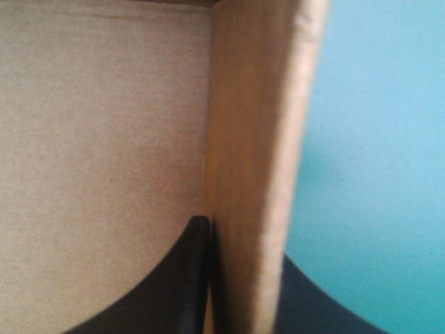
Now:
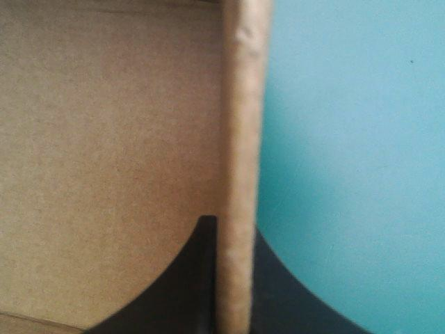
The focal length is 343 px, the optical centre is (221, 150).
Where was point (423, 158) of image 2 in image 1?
out of view
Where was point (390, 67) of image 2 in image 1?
out of view
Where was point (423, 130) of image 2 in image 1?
out of view
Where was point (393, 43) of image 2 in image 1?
out of view
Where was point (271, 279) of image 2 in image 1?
on the gripper
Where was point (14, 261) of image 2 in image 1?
out of view
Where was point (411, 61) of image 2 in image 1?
out of view
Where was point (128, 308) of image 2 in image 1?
on the gripper
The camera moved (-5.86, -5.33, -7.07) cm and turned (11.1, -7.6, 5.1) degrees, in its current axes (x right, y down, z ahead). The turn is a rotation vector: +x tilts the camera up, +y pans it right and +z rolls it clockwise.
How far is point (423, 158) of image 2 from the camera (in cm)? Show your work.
Match in image 1: out of view, so can't triangulate
Depth by eye ≈ 21.3 cm
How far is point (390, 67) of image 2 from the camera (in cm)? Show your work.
Match in image 1: out of view, so can't triangulate
Depth by eye ≈ 21.5 cm
